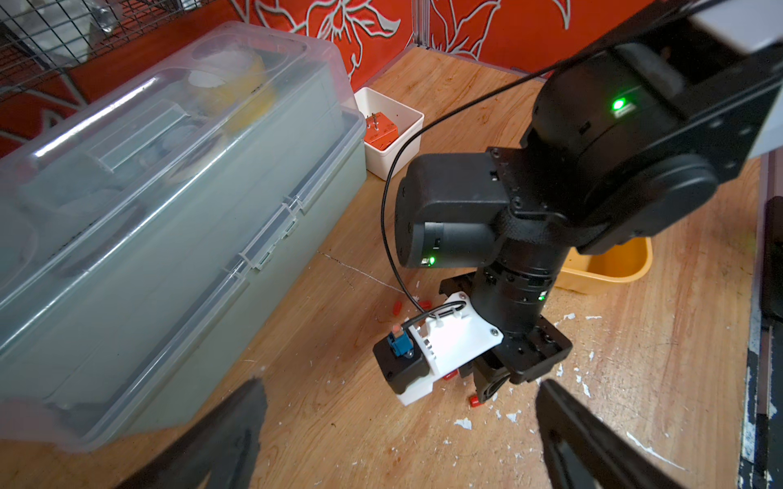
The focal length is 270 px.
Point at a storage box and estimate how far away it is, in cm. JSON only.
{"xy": [172, 204], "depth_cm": 22.4}
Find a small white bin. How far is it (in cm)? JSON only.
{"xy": [406, 117], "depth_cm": 48.3}
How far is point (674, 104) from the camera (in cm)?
11.8
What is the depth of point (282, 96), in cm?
28.9
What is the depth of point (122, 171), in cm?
22.7
